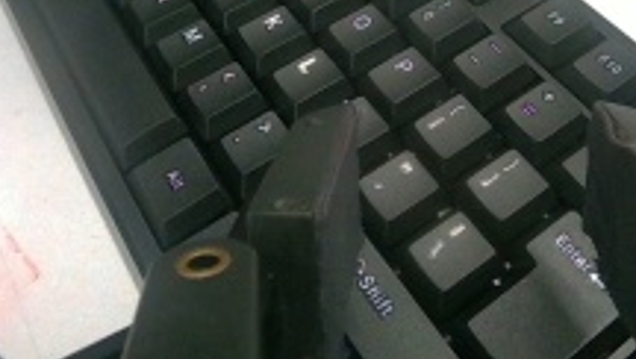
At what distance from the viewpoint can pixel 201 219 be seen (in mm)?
145

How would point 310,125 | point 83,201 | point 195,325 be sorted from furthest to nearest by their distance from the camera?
point 83,201, point 310,125, point 195,325

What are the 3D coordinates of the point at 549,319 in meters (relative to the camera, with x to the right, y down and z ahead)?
(0.044, 0.027, 0.119)

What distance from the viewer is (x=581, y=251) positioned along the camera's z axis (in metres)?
0.124

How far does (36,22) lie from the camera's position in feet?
0.625

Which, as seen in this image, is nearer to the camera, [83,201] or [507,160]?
[507,160]

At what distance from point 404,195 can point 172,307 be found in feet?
0.255

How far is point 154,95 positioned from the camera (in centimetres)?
16.4

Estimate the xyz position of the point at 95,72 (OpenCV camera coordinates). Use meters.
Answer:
(-0.056, -0.028, 0.173)

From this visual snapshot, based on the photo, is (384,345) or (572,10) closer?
(384,345)

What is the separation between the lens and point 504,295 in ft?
0.402

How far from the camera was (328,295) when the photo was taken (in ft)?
0.256

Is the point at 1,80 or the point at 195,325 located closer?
the point at 195,325

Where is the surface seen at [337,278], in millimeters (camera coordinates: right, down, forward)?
(3, 12, 81)

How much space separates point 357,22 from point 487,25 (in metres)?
0.034

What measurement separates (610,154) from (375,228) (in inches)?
2.42

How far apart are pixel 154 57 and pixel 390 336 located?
9.8 cm

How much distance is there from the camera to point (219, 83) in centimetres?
16.1

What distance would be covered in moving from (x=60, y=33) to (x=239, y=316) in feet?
0.470

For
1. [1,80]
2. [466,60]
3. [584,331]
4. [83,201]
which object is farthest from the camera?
[1,80]

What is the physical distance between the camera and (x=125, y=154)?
0.518ft

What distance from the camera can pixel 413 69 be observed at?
0.153m
